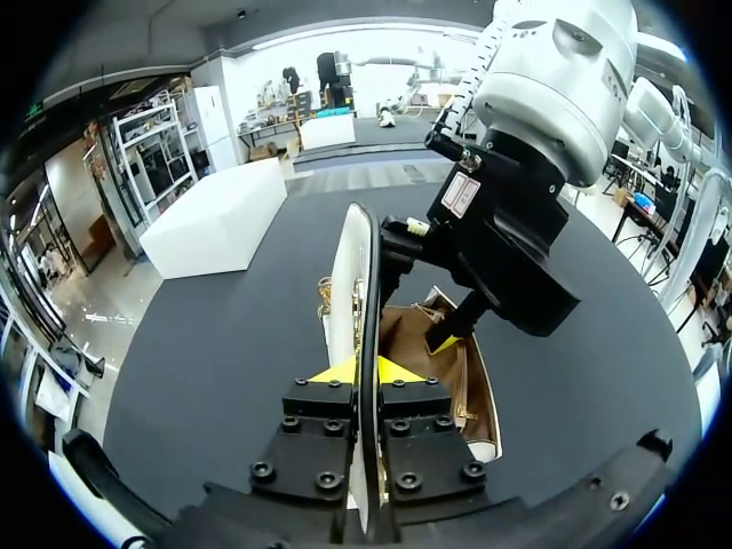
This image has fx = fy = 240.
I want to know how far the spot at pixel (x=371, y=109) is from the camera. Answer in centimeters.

414.6

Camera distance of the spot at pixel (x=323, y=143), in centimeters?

134.5

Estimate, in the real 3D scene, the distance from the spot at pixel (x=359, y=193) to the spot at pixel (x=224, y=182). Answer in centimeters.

41.2

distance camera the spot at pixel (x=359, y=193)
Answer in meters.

0.725

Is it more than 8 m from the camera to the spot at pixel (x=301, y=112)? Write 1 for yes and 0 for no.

0

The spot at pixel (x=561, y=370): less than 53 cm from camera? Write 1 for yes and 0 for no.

1

